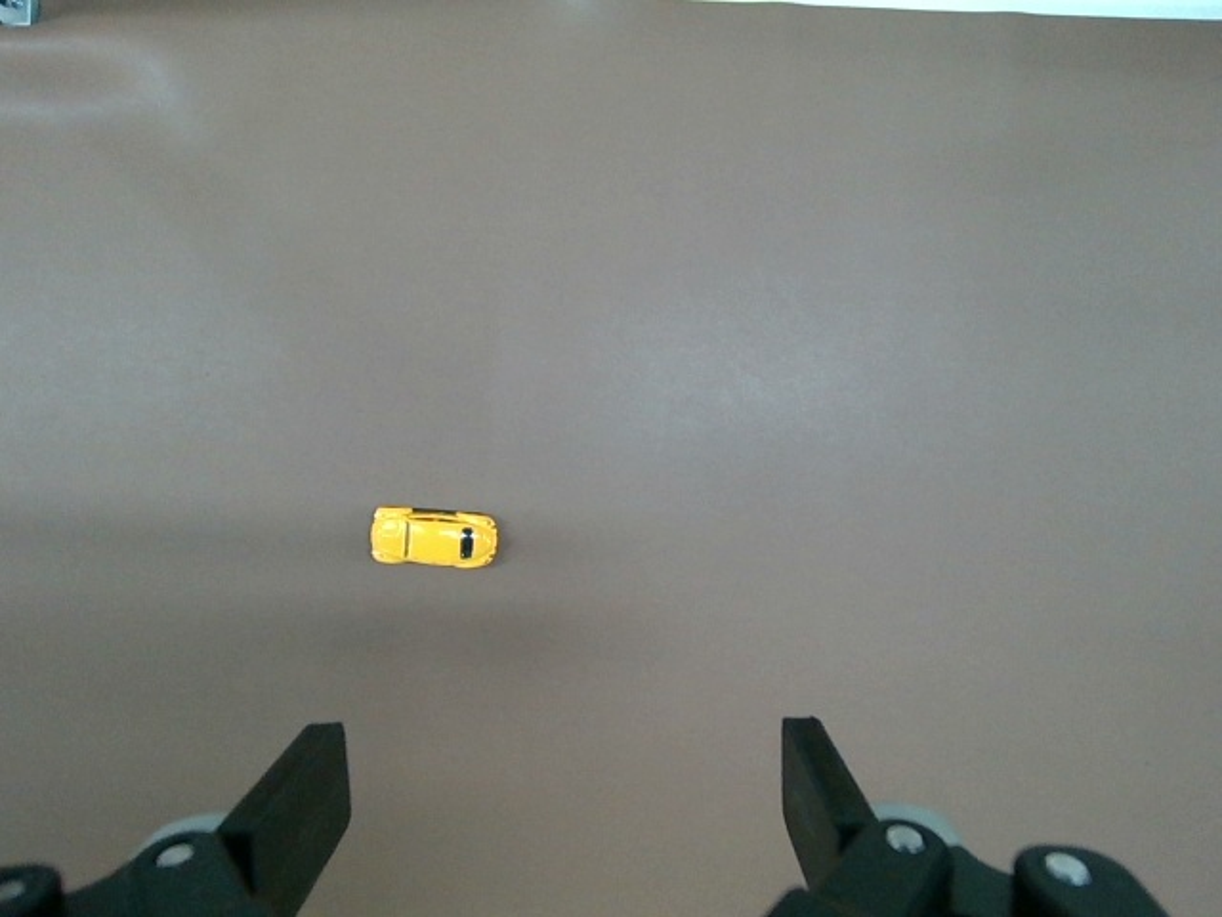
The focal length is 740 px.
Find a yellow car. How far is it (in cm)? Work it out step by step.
Pixel: (405, 535)
Edge pixels: (371, 533), (496, 542)
Size in pixels = √((496 − 371)² + (542 − 533)²) = 125 px
Physical size ≈ 10.3 cm
Distance = focal length × physical size ÷ size in pixels = 740 × 10.3 ÷ 125 = 61.0 cm
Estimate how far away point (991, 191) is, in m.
0.620
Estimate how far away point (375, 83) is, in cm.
62.7
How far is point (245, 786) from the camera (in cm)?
64.4
